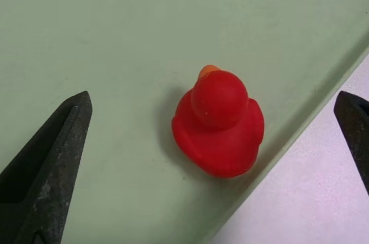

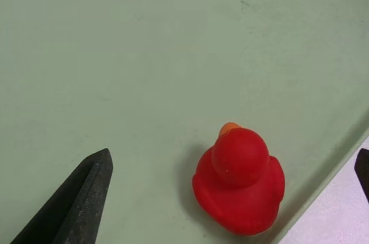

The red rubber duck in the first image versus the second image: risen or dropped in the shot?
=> risen
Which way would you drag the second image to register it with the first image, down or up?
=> up
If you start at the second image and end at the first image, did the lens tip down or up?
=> down
